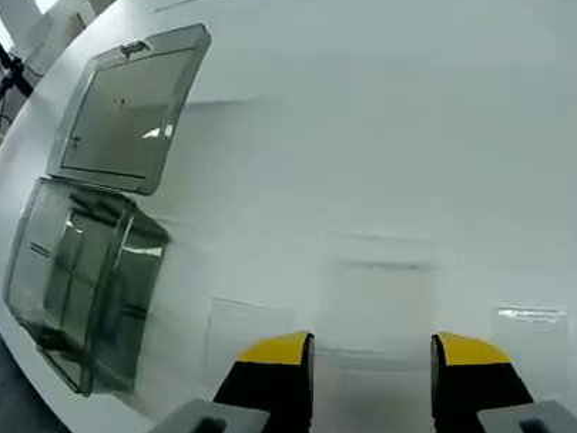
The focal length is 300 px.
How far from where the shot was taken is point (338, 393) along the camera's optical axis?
127 millimetres

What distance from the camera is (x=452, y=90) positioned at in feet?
0.607

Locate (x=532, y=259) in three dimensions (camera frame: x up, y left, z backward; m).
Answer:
(-0.026, -0.130, -0.123)

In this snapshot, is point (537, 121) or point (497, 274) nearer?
point (497, 274)

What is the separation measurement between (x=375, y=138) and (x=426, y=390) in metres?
0.151

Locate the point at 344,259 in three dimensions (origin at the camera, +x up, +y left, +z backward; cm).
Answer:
(-2.3, -2.9, -15.5)

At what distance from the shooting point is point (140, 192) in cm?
16.2

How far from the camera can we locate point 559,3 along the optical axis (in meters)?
0.220

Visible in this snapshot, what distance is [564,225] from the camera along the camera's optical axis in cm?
12.2

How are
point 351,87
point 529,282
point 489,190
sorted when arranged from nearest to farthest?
point 529,282, point 489,190, point 351,87

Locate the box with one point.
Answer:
[83, 291]

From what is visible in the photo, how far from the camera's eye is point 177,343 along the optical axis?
15.9cm

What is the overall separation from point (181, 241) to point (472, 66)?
0.260 m

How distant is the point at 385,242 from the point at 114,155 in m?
0.188

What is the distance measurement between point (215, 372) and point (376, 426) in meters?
0.088

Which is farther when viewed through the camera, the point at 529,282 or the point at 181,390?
the point at 181,390

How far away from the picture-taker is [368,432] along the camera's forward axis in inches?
4.51

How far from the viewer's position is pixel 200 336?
15.8 centimetres
